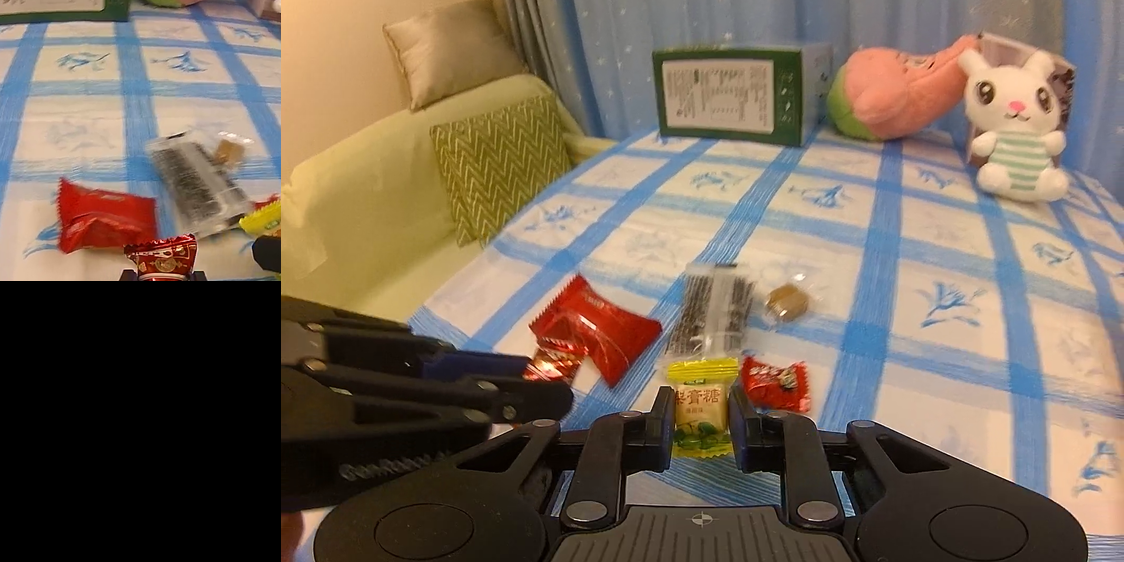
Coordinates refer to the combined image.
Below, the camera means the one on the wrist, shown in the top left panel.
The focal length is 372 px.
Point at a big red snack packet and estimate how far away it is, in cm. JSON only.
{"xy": [103, 220], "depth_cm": 20.4}
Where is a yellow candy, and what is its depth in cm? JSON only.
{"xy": [267, 222], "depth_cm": 20.6}
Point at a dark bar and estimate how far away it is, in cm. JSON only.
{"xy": [198, 180], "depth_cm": 24.7}
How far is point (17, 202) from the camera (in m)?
0.24
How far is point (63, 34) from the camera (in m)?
0.43
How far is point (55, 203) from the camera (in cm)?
24.4
